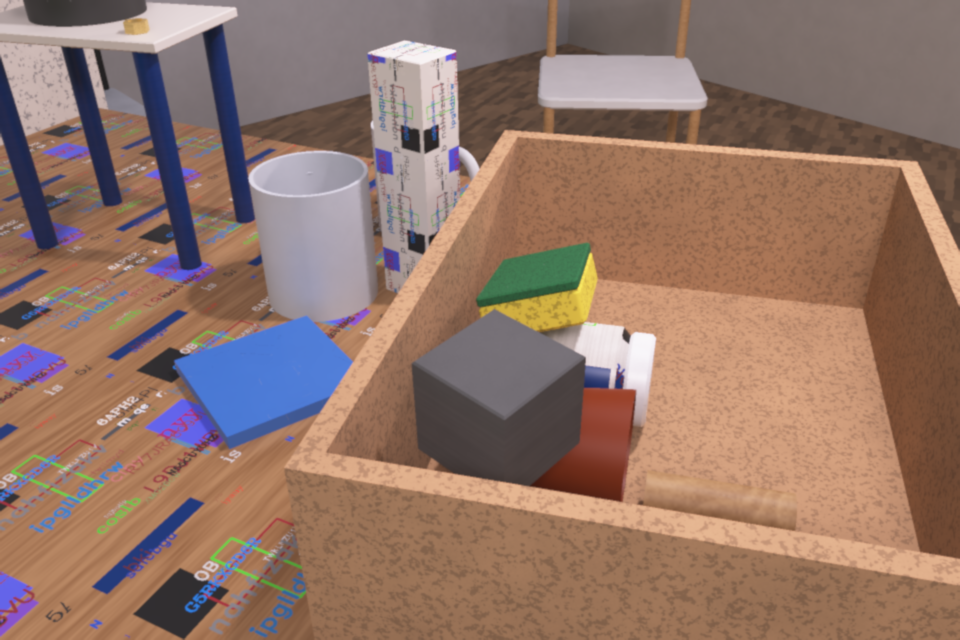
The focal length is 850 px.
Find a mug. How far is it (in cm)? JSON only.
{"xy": [315, 234], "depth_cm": 61.9}
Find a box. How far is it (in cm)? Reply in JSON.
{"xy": [414, 149], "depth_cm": 61.0}
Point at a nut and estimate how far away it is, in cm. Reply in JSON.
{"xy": [136, 26], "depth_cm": 63.8}
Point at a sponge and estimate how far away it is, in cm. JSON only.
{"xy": [543, 288], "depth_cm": 48.1}
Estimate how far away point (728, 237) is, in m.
0.657
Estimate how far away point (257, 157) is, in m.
0.949
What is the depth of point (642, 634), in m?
0.342
